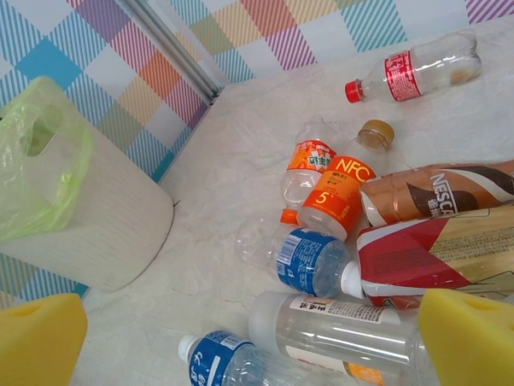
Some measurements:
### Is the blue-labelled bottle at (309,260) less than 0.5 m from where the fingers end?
Yep.

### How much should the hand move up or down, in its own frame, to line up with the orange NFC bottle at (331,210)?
Down 0.106 m.

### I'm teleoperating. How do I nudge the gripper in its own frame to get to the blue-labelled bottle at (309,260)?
Right 0.058 m / down 0.133 m / forward 0.184 m.

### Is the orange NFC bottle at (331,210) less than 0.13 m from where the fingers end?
Nope.

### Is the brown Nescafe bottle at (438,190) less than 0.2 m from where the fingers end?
Nope.

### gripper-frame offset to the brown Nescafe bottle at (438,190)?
Right 0.166 m / down 0.062 m / forward 0.191 m.

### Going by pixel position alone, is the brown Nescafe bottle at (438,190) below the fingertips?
Nope.

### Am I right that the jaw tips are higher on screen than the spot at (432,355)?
Yep.

